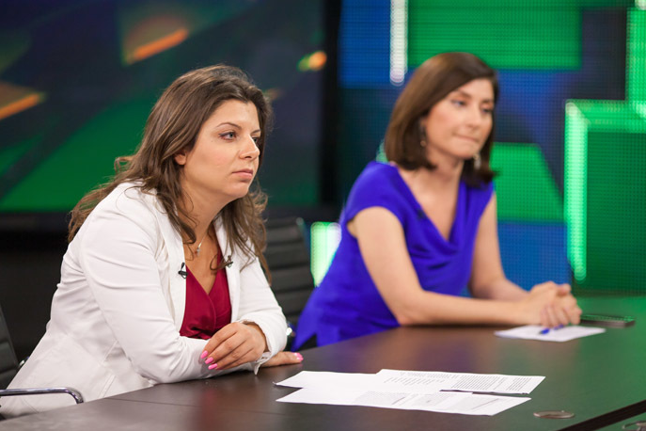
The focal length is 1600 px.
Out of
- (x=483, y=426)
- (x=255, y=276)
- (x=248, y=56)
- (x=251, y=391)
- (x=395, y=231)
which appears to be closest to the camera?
(x=483, y=426)

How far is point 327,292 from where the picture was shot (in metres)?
5.52

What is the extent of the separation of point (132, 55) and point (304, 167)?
1.59 metres

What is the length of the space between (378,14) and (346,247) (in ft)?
12.6

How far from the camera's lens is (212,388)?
3.35 metres

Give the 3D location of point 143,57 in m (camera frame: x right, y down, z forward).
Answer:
(-0.88, -0.77, 7.81)

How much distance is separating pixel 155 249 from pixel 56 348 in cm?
32

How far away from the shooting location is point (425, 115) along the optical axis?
5491mm

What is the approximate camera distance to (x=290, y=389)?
3311 millimetres

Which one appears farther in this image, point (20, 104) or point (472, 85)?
point (20, 104)

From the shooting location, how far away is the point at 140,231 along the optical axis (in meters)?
3.61

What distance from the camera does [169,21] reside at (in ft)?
26.2

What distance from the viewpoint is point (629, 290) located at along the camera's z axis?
334 inches

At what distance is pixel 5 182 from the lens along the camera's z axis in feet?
23.2

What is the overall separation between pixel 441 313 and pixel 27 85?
2902 mm

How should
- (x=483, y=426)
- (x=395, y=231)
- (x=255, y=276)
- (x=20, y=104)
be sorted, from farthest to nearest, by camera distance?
1. (x=20, y=104)
2. (x=395, y=231)
3. (x=255, y=276)
4. (x=483, y=426)

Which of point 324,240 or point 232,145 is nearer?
point 232,145

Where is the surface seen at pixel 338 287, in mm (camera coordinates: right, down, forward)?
(55, 246, 5454)

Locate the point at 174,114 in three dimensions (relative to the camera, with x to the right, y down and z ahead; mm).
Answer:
(-353, -240, 3795)

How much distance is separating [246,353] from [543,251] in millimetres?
5367

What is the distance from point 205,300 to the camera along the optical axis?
3.92 metres

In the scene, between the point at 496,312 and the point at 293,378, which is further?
the point at 496,312

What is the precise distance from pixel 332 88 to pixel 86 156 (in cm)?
195
